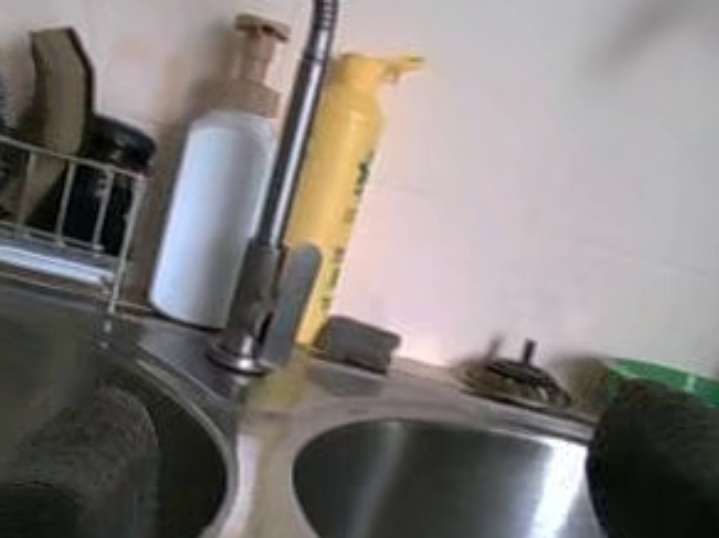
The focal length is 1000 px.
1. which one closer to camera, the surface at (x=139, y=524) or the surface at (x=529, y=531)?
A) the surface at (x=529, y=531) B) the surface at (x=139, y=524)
B
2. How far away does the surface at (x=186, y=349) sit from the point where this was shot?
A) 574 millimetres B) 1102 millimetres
A
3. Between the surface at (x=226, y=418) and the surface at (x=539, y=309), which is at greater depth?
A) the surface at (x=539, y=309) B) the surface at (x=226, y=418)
A
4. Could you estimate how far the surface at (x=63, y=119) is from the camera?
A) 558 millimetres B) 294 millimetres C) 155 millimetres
A
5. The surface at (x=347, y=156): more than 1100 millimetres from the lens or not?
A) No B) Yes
A
